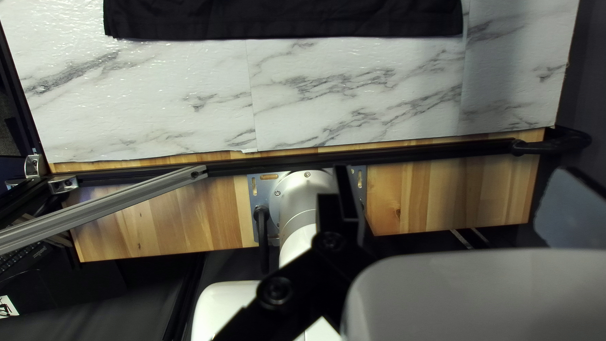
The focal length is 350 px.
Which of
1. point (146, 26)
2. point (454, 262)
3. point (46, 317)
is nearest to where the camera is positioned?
point (454, 262)

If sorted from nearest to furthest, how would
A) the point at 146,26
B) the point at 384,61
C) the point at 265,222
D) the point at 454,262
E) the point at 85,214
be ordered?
1. the point at 454,262
2. the point at 85,214
3. the point at 146,26
4. the point at 384,61
5. the point at 265,222

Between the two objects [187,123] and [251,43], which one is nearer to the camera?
[251,43]

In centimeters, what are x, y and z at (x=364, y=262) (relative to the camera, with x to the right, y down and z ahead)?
(1.7, 2.5, 9.6)

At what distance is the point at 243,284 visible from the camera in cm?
30.2

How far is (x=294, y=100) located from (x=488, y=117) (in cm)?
29.7

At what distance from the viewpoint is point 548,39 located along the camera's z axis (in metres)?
0.507

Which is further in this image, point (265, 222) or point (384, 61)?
point (265, 222)

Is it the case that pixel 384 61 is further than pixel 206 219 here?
No

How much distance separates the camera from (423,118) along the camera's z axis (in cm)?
53.5

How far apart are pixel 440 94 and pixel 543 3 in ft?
0.579

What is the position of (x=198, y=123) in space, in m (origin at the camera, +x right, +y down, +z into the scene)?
(-0.152, -0.069, 0.512)

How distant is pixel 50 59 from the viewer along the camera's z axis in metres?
0.466

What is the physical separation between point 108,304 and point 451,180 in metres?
0.904

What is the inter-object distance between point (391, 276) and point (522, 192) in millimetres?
623

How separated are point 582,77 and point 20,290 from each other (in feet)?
3.855

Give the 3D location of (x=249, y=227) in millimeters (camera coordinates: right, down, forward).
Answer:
(-88, 95, 584)

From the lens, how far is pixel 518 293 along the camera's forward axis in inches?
2.77

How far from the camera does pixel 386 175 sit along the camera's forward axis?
0.568m

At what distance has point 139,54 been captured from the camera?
473mm

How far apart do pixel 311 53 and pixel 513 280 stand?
0.457 metres

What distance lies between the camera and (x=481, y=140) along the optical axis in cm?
55.5

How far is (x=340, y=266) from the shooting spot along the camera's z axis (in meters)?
0.097
